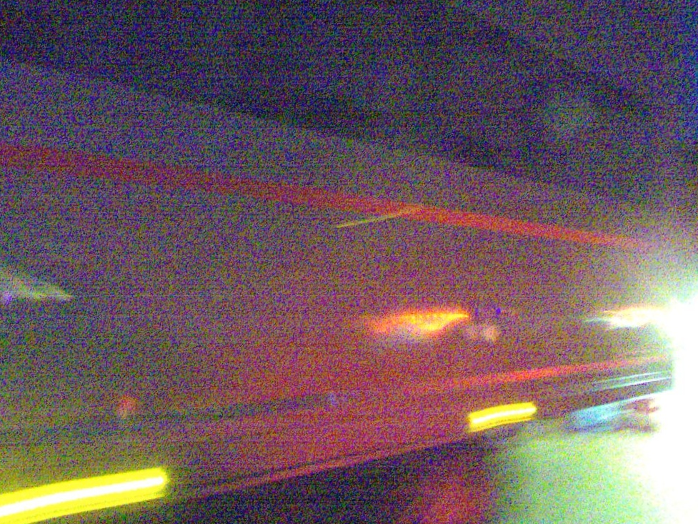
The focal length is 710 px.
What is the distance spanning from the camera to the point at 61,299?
210 cm

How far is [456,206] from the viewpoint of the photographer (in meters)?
3.73

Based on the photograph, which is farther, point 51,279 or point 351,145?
point 351,145

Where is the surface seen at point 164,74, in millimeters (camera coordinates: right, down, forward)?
(-641, -624, 2421)

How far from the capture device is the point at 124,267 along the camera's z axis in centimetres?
228

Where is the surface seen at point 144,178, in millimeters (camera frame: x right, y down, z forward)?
(-692, -272, 2341)

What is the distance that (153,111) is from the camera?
2.39m

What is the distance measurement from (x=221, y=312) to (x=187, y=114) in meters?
0.70

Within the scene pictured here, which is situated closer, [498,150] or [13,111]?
[13,111]

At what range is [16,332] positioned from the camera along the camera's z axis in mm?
1983

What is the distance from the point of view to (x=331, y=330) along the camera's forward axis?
9.87 feet

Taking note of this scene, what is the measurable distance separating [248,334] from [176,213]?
54 centimetres

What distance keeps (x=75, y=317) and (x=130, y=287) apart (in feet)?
0.72

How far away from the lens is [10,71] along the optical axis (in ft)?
6.56

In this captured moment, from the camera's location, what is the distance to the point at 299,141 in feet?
9.69

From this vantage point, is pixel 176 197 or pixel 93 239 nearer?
pixel 93 239

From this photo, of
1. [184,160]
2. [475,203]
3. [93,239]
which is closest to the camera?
[93,239]

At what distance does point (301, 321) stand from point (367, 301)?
1.37 feet

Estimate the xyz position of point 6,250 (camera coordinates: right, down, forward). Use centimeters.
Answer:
(-101, -3, 198)

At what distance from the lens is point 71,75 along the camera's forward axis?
2.17 meters

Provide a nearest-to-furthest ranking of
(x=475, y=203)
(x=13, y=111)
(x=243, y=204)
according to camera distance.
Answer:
1. (x=13, y=111)
2. (x=243, y=204)
3. (x=475, y=203)

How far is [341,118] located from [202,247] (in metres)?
0.90

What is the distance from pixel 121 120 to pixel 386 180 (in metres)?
1.39
